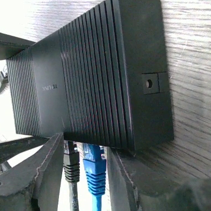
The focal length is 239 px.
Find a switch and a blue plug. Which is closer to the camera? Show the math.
Switch: at (91, 75), depth ≈ 12.0 cm
Blue plug: at (95, 170), depth ≈ 14.1 cm
Depths: 12.0 < 14.1
Closer to the camera: switch
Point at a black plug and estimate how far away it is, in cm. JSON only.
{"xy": [70, 164], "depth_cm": 16.4}
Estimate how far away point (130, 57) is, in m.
0.101
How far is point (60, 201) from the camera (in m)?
0.228
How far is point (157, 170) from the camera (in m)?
0.128
